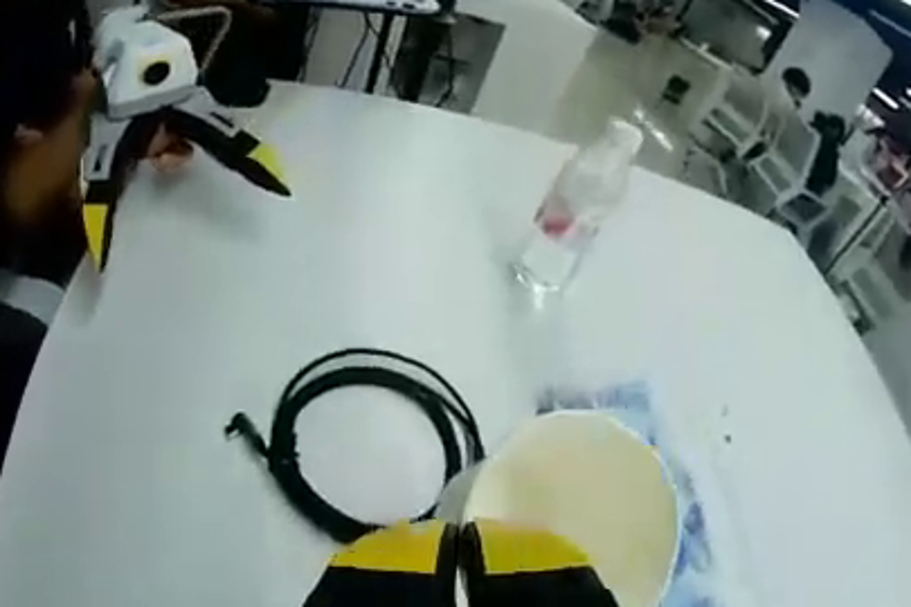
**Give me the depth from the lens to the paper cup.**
roughly 130 millimeters

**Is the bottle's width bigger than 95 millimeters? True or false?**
false

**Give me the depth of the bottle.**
roughly 360 millimeters

